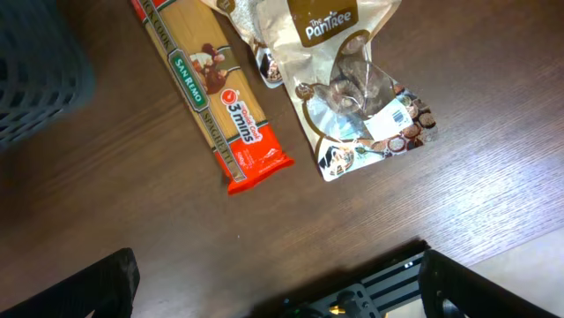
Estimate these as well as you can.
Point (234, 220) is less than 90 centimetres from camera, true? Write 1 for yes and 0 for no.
1
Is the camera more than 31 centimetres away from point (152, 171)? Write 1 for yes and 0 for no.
1
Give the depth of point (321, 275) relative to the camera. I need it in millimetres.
412 millimetres.
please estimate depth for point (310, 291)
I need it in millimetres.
417 millimetres.
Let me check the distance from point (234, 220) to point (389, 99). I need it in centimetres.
26.2 centimetres.
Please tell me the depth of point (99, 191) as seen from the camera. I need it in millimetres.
434 millimetres.
